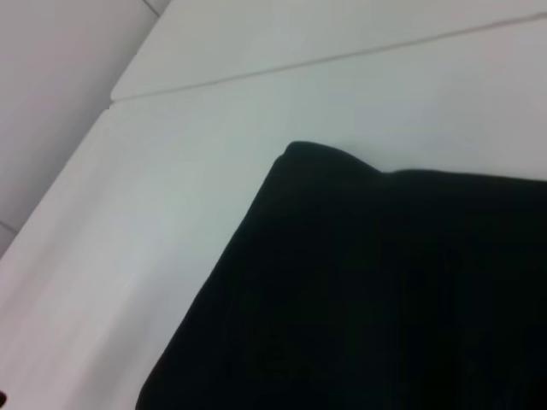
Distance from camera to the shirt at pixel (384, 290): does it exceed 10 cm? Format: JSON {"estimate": true}
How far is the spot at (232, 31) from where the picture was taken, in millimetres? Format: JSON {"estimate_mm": 613}
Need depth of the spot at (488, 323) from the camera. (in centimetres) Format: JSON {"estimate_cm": 21.8}
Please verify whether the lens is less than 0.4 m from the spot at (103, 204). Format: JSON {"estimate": false}
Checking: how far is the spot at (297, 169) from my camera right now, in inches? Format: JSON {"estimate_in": 14.1}
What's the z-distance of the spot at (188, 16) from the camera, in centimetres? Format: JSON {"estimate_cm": 73.3}
